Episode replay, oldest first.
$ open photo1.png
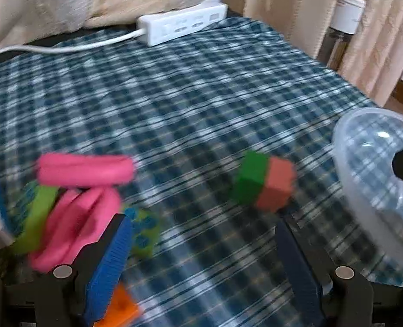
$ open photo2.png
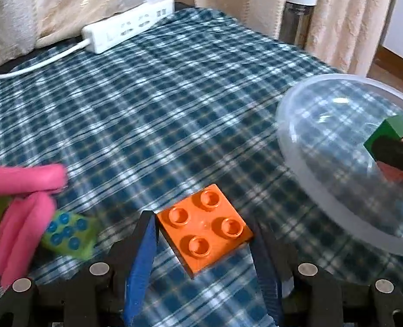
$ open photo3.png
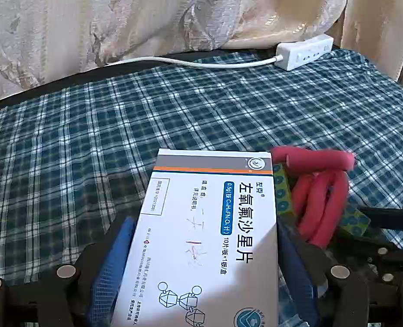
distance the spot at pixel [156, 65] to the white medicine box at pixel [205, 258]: 39.0 cm
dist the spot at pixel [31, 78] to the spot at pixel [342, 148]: 48.9 cm
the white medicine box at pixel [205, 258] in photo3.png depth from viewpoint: 10.5 cm
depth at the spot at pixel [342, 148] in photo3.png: 28.9 cm
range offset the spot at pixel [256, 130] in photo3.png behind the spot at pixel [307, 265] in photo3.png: 22.8 cm
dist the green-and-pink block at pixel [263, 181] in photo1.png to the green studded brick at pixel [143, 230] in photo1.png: 9.3 cm
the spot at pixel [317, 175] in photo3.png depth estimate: 22.0 cm
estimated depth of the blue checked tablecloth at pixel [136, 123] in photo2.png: 26.1 cm
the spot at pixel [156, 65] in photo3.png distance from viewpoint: 42.8 cm
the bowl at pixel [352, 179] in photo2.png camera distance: 21.8 cm
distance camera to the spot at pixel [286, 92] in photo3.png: 37.8 cm
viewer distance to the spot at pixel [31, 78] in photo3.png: 37.9 cm
